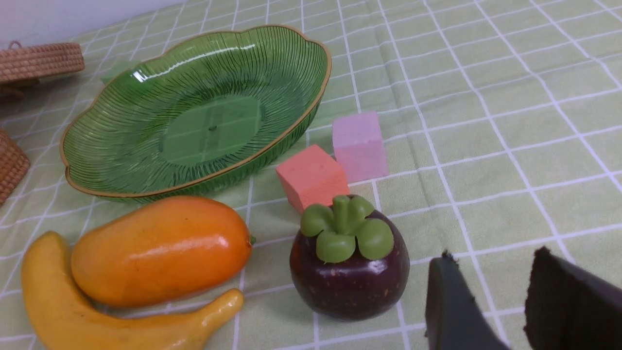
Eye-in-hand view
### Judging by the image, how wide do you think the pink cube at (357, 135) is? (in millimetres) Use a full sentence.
The width across the pink cube at (357, 135) works out to 34 millimetres.

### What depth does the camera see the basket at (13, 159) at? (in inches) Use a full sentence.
From where the picture was taken, the basket at (13, 159) is about 17.8 inches away.

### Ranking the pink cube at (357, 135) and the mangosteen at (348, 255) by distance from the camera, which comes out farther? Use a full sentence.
Checking the pink cube at (357, 135) against the mangosteen at (348, 255), the farther from the camera turns out to be the pink cube.

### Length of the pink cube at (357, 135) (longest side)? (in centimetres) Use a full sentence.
The physical length of the pink cube at (357, 135) comes to roughly 4.8 centimetres.

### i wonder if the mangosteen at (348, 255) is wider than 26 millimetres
Yes

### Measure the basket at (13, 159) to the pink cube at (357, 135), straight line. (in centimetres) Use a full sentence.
In the real scene, the basket at (13, 159) and the pink cube at (357, 135) are separated by 36.8 centimetres, point to point.

